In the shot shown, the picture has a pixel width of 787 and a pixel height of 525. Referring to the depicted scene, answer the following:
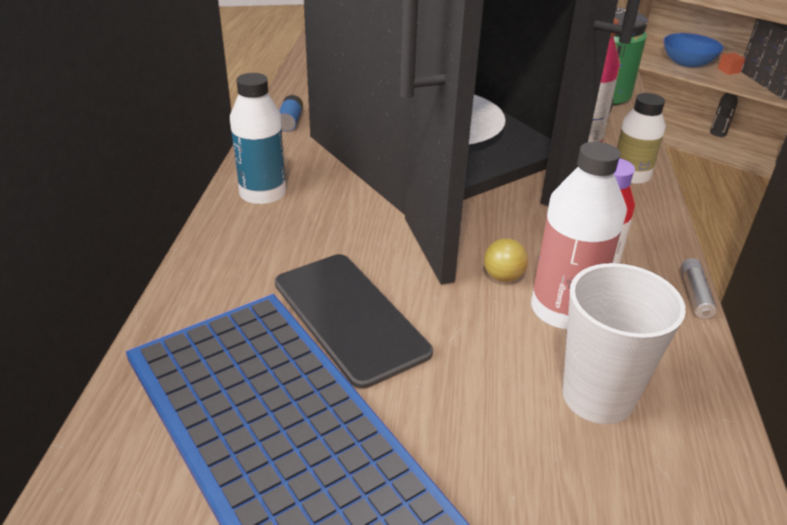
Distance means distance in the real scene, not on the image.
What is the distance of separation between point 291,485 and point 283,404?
6.9 cm

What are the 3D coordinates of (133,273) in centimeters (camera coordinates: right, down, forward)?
(-37.0, 1.6, 104.3)

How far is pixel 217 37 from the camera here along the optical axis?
4.247ft

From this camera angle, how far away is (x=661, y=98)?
78.4cm

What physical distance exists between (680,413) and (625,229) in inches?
6.65

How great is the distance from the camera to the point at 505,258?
65.1 cm

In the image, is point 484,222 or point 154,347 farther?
point 484,222

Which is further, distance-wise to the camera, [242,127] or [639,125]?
[639,125]

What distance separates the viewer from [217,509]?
467 mm

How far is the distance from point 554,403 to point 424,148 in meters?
0.246

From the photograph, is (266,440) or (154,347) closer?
(266,440)

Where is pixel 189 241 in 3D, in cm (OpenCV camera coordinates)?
(-19.8, -2.0, 71.3)

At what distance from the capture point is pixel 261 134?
721mm

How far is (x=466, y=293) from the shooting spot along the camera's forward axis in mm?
663

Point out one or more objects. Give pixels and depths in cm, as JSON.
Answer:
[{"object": "phone", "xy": [353, 321], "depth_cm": 61.7}]

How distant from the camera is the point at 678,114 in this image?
2.384 metres

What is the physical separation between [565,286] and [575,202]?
0.077 meters

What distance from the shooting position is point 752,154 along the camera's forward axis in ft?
7.194
